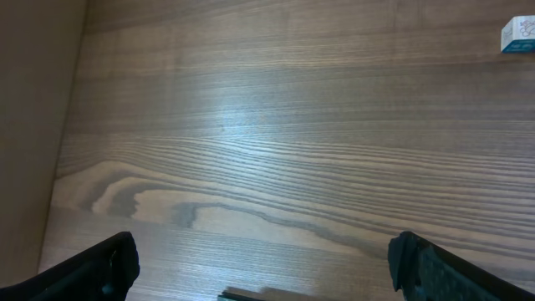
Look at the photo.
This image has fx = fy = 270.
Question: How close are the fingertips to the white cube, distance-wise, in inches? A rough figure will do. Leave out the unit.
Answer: 16

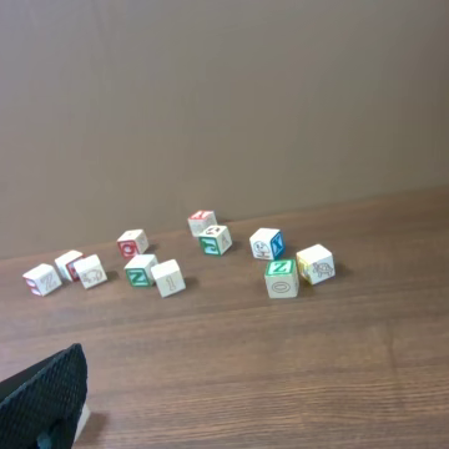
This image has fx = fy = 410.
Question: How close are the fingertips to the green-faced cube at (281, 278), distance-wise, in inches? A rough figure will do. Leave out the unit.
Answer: 13

